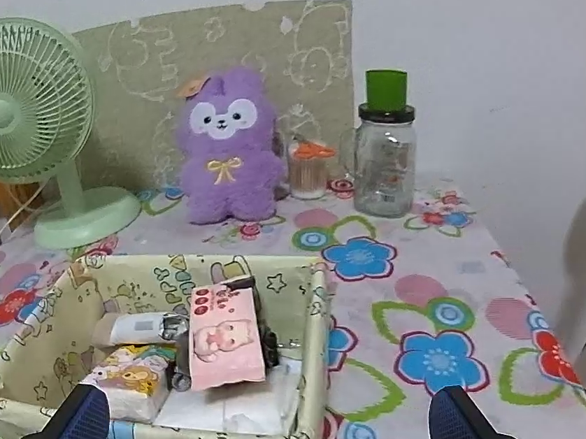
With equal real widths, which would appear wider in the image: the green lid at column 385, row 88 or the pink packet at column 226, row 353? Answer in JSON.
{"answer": "the pink packet"}
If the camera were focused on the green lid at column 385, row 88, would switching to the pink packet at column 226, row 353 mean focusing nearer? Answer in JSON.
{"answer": "yes"}
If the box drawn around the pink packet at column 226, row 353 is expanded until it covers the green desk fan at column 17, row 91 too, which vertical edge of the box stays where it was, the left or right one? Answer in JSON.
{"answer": "right"}
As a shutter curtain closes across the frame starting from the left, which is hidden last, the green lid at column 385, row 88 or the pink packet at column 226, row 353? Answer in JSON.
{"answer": "the green lid"}
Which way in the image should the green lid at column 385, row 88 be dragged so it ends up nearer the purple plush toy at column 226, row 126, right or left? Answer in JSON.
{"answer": "left"}
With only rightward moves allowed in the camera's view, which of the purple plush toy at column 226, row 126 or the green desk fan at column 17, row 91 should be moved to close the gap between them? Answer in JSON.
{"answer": "the green desk fan"}
